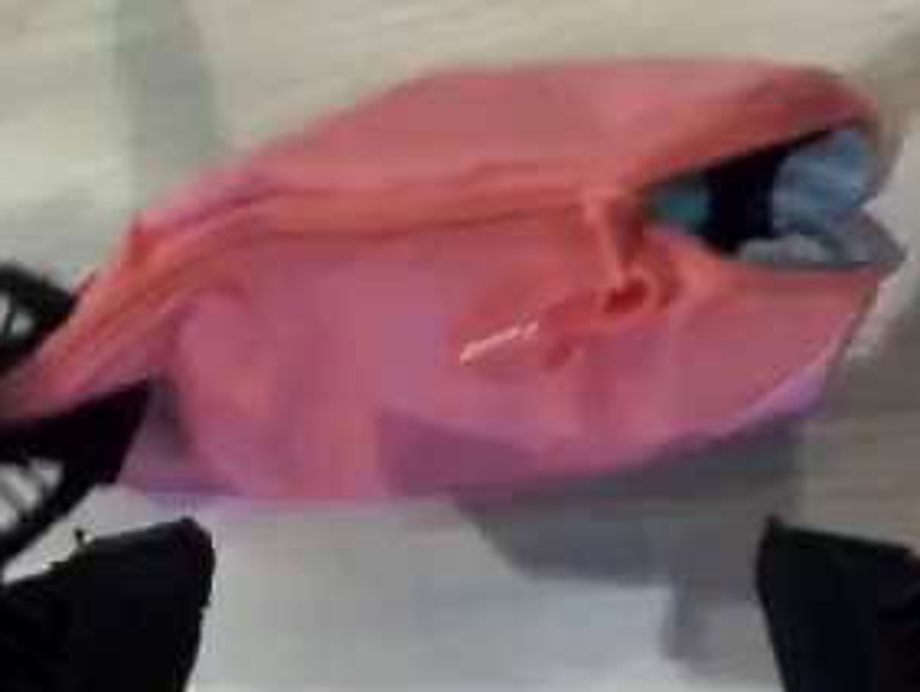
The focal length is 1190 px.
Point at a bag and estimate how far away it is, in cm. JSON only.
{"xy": [432, 305], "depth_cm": 25.2}
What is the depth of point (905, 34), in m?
0.277
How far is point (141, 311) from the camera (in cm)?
27.5
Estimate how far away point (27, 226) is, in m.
0.376
